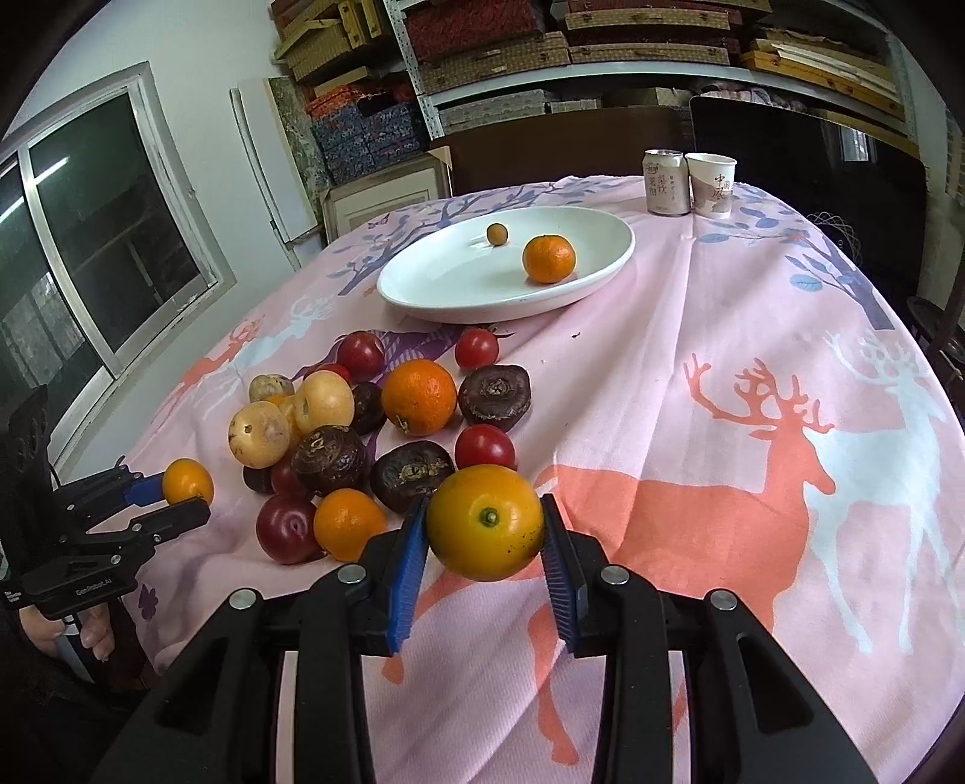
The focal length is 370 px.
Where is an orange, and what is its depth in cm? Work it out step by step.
Position in the image: (420, 388)
Opposite edges: (388, 375), (449, 418)
Span in pixels = sqrt((449 - 388)^2 + (418 - 375)^2) = 75 px
True span: about 4.4 cm
Distance = focal length * true span / span in pixels = 370 * 4.4 / 75 = 21.7 cm
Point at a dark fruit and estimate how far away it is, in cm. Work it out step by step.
Position in the image: (494, 393)
Opposite edges: (458, 398), (531, 398)
Span in pixels = 531 - 458 = 73 px
True span: about 4.2 cm
Distance = focal length * true span / span in pixels = 370 * 4.2 / 73 = 21.3 cm
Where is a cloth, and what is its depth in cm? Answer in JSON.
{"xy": [735, 415], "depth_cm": 17.5}
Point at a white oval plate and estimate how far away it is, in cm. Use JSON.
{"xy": [450, 276], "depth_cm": 38.0}
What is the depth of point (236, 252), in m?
1.142
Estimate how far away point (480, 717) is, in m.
0.104
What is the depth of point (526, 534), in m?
0.108
